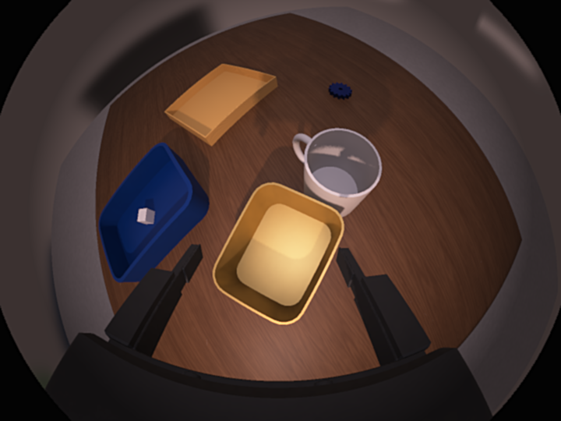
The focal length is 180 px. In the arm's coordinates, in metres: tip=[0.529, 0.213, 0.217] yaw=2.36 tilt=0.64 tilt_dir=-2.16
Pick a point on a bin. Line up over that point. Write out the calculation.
Bin: at (278, 252)
Spot straight below the gripper: (286, 257)
Error right in the image: about -0.012 m
Error up in the image: about 0.006 m
Image right, in the arm's axes = (cos(yaw), sin(yaw)) = (cos(2.36), sin(2.36)) = (-0.710, 0.704)
Image up, in the arm's axes = (-sin(yaw), cos(yaw)) = (-0.704, -0.710)
Move = error right * image right + error up * image up = -0.012 * (-0.710, 0.704) + 0.006 * (-0.704, -0.710) = (0.004, -0.013) m
Target = tip + move = (0.529, 0.213) + (0.004, -0.013) = (0.533, 0.200) m
Distance to move = sqrt(0.004^2 + (-0.013)^2) = 0.014 m
Lined up before the move (within 0.02 m)? 0.014 < 0.02, so yes
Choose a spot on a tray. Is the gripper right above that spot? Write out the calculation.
Tray: at (220, 100)
Spot straight below the gripper: (286, 257)
Error right in the image: about -0.162 m
Error up in the image: about 0.349 m
Image right, in the arm's axes = (cos(yaw), sin(yaw)) = (cos(2.36), sin(2.36)) = (-0.710, 0.704)
Image up, in the arm's axes = (-sin(yaw), cos(yaw)) = (-0.704, -0.710)
Move = error right * image right + error up * image up = -0.162 * (-0.710, 0.704) + 0.349 * (-0.704, -0.710) = (-0.131, -0.362) m
Target = tip + move = (0.529, 0.213) + (-0.131, -0.362) = (0.398, -0.149) m
Distance to move = sqrt((-0.131)^2 + (-0.362)^2) = 0.385 m
Lined up (within 0.02 m)? 0.385 >= 0.02, so no
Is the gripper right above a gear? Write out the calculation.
Gear: at (340, 90)
Spot straight below the gripper: (286, 257)
Error right in the image: about 0.119 m
Error up in the image: about 0.342 m
Image right, in the arm's axes = (cos(yaw), sin(yaw)) = (cos(2.36), sin(2.36)) = (-0.710, 0.704)
Image up, in the arm's axes = (-sin(yaw), cos(yaw)) = (-0.704, -0.710)
Move = error right * image right + error up * image up = 0.119 * (-0.710, 0.704) + 0.342 * (-0.704, -0.710) = (-0.325, -0.159) m
Target = tip + move = (0.529, 0.213) + (-0.325, -0.159) = (0.204, 0.054) m
Distance to move = sqrt((-0.325)^2 + (-0.159)^2) = 0.362 m
Lined up (within 0.02 m)? 0.362 >= 0.02, so no
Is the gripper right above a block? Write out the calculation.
Block: at (146, 216)
Spot straight below the gripper: (286, 257)
Error right in the image: about -0.267 m
Error up in the image: about 0.058 m
Image right, in the arm's axes = (cos(yaw), sin(yaw)) = (cos(2.36), sin(2.36)) = (-0.710, 0.704)
Image up, in the arm's axes = (-sin(yaw), cos(yaw)) = (-0.704, -0.710)
Move = error right * image right + error up * image up = -0.267 * (-0.710, 0.704) + 0.058 * (-0.704, -0.710) = (0.149, -0.229) m
Target = tip + move = (0.529, 0.213) + (0.149, -0.229) = (0.678, -0.016) m
Distance to move = sqrt(0.149^2 + (-0.229)^2) = 0.273 m
Lined up (within 0.02 m)? 0.273 >= 0.02, so no
